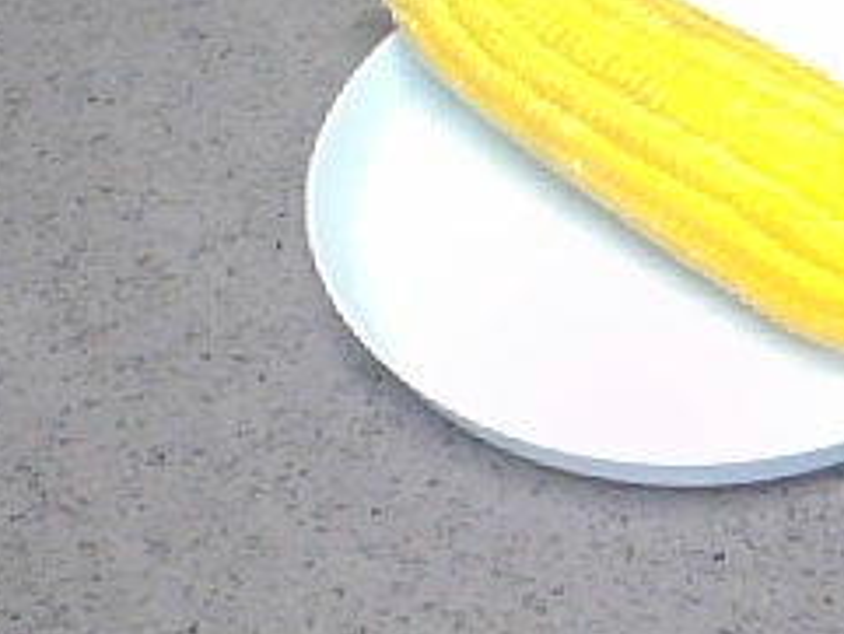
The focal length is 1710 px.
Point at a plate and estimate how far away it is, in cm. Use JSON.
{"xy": [488, 281], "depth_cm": 40.4}
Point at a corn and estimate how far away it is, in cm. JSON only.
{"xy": [796, 194], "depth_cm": 35.8}
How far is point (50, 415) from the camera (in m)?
0.40
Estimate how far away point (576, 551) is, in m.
0.36
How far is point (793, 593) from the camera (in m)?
0.35
